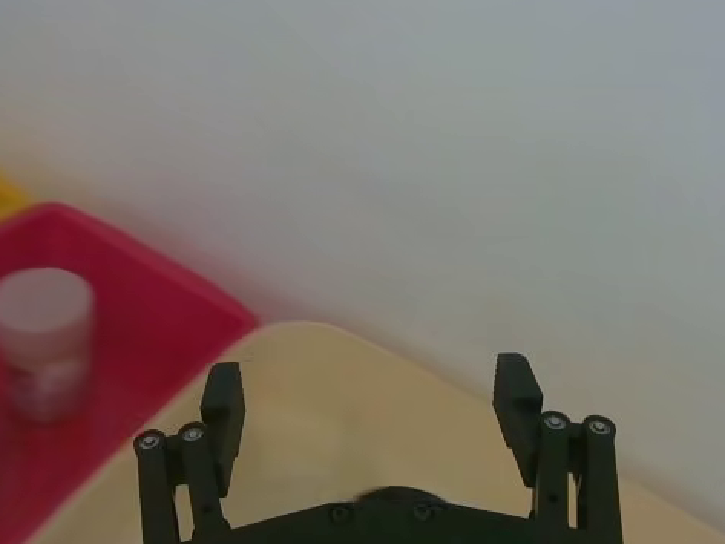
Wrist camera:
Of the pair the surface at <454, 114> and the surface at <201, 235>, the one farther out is the surface at <201, 235>.
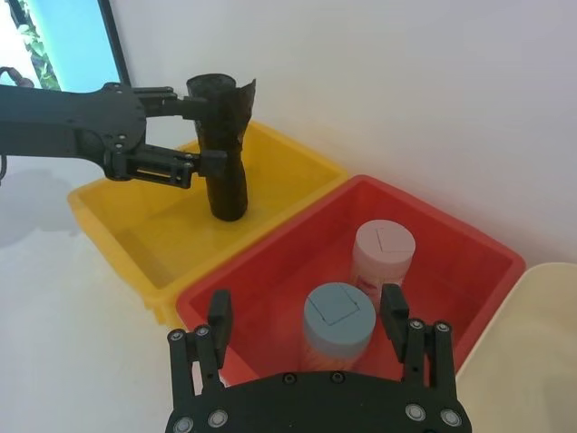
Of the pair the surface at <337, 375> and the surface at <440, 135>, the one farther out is the surface at <440, 135>.
